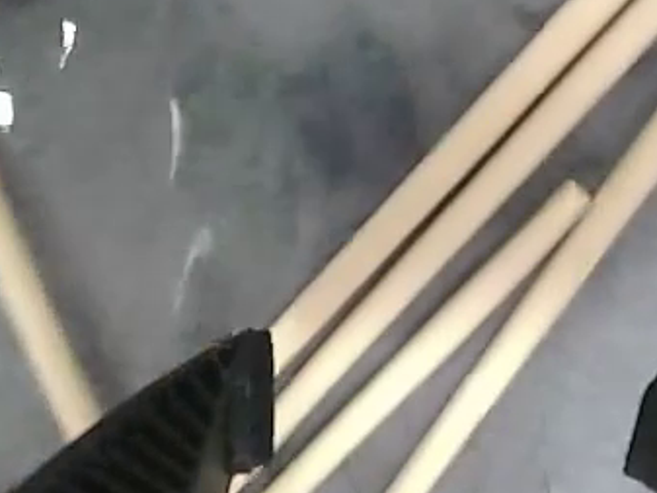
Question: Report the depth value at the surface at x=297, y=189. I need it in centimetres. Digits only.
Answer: 13.1

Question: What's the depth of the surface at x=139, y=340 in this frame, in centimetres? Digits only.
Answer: 14.2

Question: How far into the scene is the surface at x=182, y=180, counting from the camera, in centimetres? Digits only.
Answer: 13.0

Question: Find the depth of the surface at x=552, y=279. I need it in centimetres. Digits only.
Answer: 13.6

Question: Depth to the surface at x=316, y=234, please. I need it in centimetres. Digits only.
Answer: 13.4

